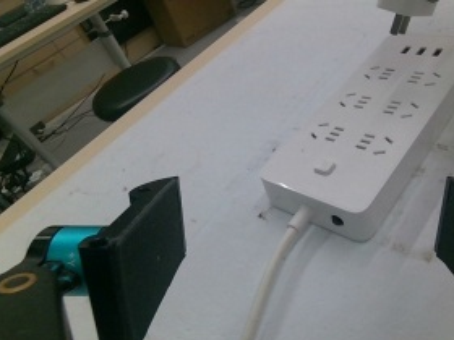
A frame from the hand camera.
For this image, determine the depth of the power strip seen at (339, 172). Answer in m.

0.233m from the camera.

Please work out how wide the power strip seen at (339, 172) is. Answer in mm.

89mm

